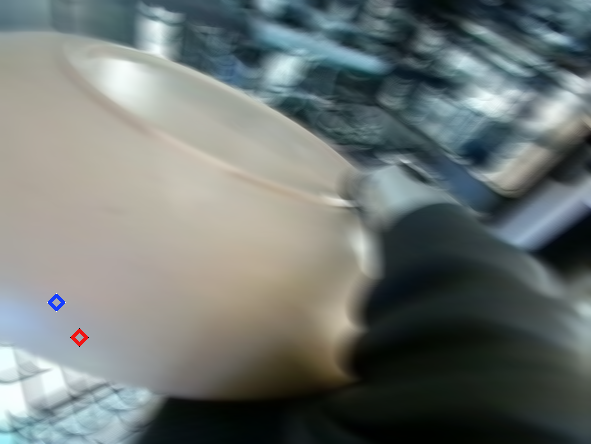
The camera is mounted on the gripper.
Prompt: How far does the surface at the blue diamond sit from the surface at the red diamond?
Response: 0.9 cm.

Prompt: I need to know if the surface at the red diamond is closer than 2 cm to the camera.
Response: No.

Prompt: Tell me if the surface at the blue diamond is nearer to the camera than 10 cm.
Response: Yes.

